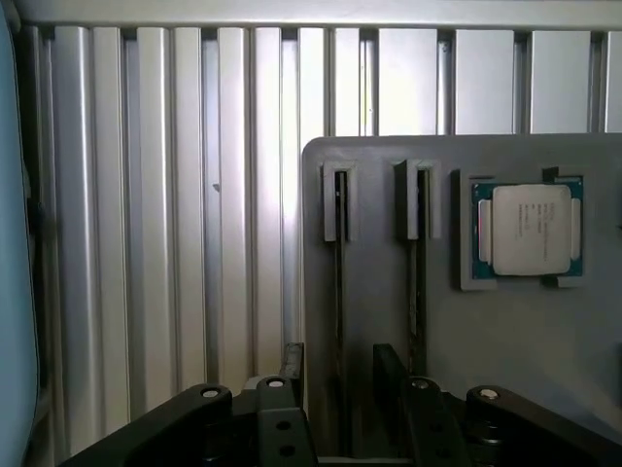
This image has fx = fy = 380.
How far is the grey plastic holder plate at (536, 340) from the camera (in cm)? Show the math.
Real size ≈ 13.0 cm
Edges: (462, 136), (465, 393)
Size in pixels = √((465 − 462)² + (393 − 136)²) = 257 px
Distance from the camera = focal length × real size / size in pixels = 380 × 13.0 / 257 = 19.2 cm
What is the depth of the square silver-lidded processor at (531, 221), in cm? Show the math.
Real size ≈ 4.2 cm
Edges: (531, 184), (531, 274)
Size in pixels = 274 − 184 = 90 px
Distance from the camera = focal length × real size / size in pixels = 380 × 4.2 / 90 = 17.7 cm
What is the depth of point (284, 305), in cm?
20.1
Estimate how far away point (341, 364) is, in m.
0.189
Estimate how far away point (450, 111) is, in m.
0.198
